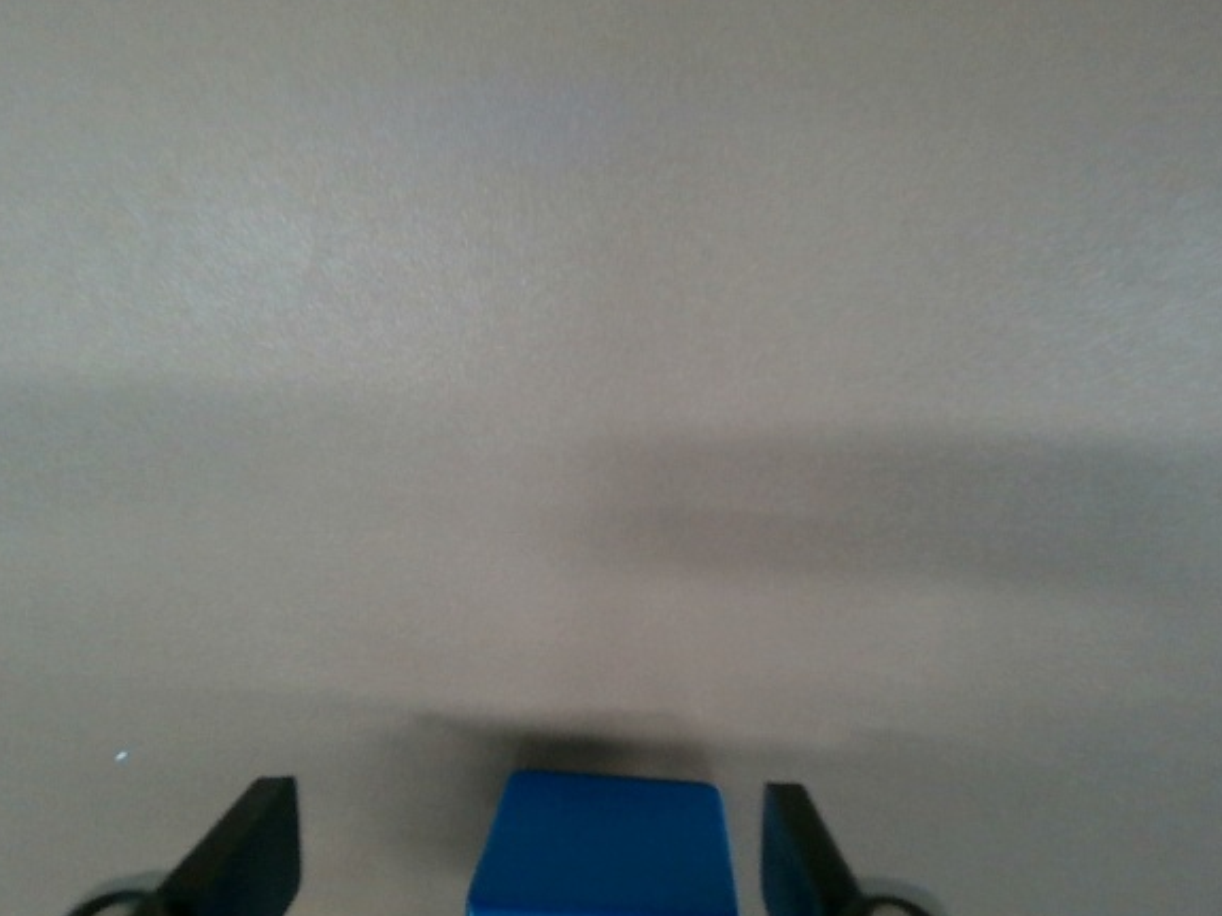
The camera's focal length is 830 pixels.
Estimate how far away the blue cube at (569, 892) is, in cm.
14.8
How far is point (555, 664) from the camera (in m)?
0.184
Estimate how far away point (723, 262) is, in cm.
16.7
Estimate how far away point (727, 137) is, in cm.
16.3
